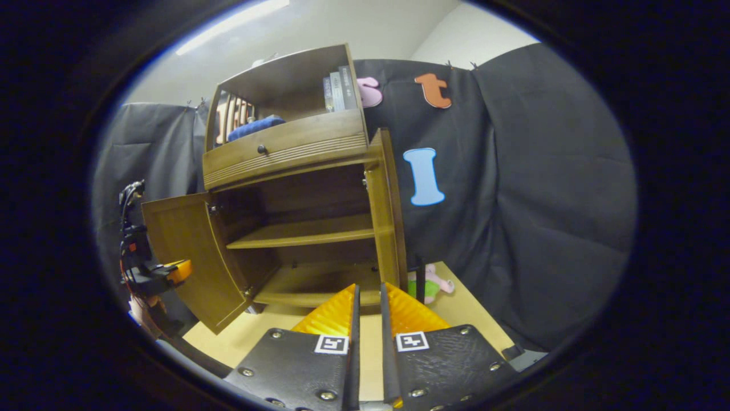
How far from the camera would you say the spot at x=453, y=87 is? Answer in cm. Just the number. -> 74
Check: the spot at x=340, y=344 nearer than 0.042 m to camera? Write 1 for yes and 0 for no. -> 0
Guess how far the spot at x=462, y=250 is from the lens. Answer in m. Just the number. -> 0.91
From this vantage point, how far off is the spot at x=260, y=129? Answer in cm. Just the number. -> 44
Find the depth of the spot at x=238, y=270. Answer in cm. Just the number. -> 56
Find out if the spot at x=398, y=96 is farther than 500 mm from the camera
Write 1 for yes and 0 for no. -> 1
